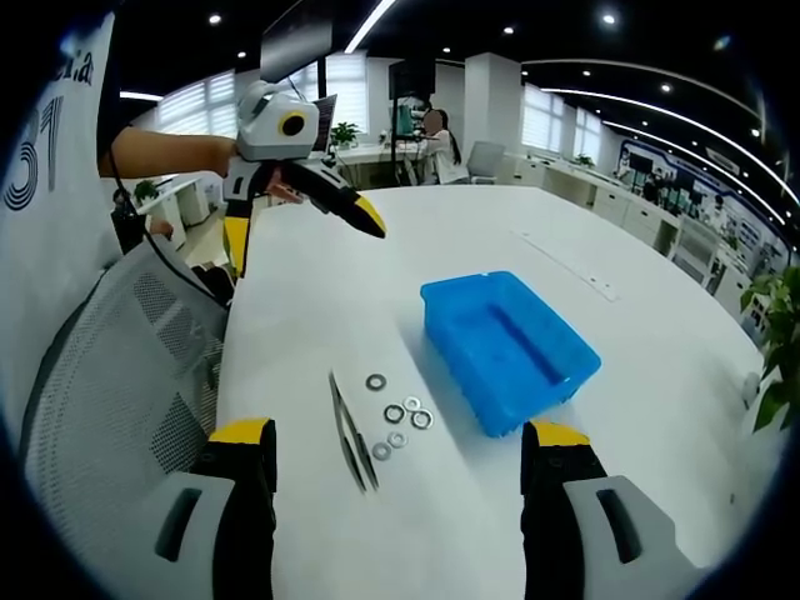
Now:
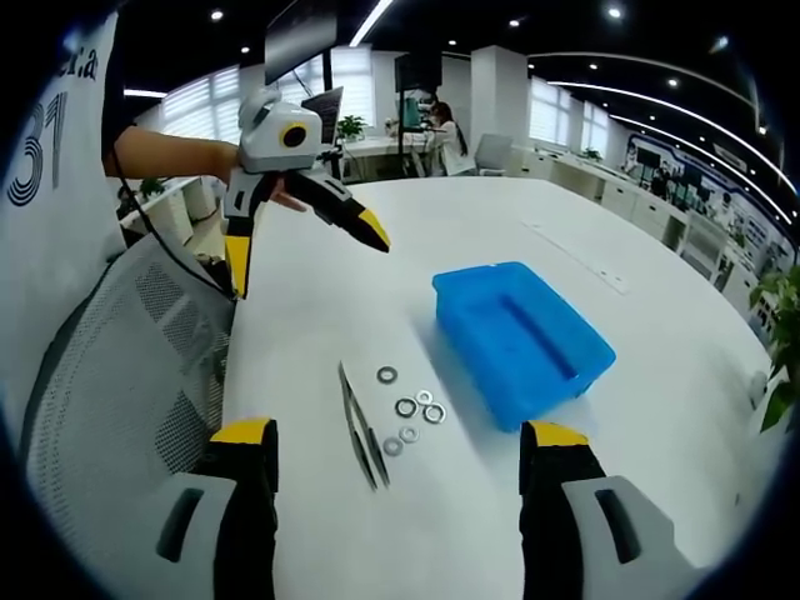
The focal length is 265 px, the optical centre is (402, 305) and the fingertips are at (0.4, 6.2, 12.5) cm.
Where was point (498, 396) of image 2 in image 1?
[484, 403]
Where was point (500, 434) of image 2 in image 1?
[487, 439]
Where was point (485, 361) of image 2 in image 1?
[471, 369]
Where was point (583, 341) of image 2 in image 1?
[569, 349]
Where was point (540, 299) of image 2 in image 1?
[528, 308]
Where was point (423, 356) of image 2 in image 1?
[411, 364]
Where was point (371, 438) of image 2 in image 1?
[360, 443]
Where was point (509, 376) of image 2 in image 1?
[496, 383]
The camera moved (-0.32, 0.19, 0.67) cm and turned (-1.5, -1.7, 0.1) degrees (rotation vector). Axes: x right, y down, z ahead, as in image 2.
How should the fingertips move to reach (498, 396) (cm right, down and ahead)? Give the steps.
Same point in image 1: (484, 403)
Lens distortion: small
Without the rotation = (484, 403) rotated by (1.5, 1.7, -0.1) degrees = (492, 396)
Shift in x = 492 − 498 = -6 px, too small to triangulate
Depth by eye ≈ 18.9 cm
Right of the camera ≈ 7.5 cm
Down from the camera ≈ 7.1 cm
From the fingertips = (right, down, depth) − fingertips = (7.5, 7.1, 18.9) − (0.4, 6.2, 12.5) = (7.1, 0.9, 6.4) cm
If I closed now, would that point be between the fingertips? no
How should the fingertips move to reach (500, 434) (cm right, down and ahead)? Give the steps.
Same point in image 1: (487, 439)
Lens distortion: too large to triangulate
Depth by eye ≈ 18.9 cm
Right of the camera ≈ 8.1 cm
Down from the camera ≈ 10.6 cm
From the fingertips = (right, down, depth) − fingertips = (8.1, 10.6, 18.9) − (0.4, 6.2, 12.5) = (7.7, 4.4, 6.4) cm
If I closed now, would that point be between the fingertips? no
